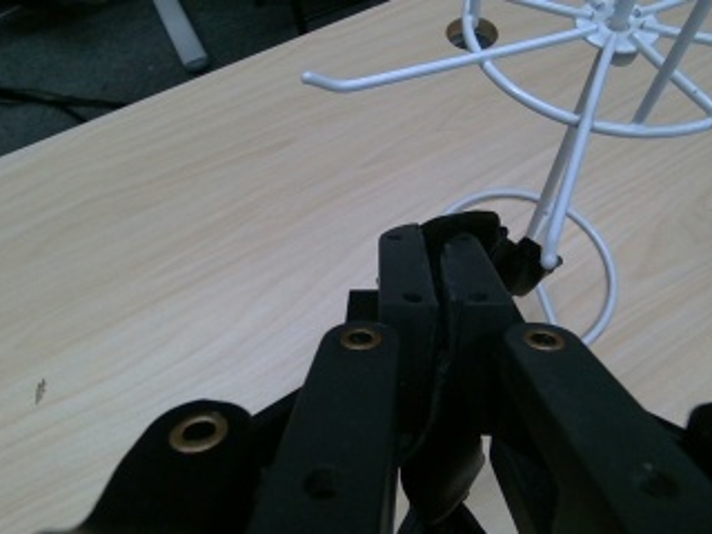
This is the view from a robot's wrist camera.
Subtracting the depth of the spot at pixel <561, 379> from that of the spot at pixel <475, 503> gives 8 in.
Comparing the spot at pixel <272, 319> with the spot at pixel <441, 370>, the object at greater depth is the spot at pixel <272, 319>.
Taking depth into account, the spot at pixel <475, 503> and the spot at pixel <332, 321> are 6 in apart.
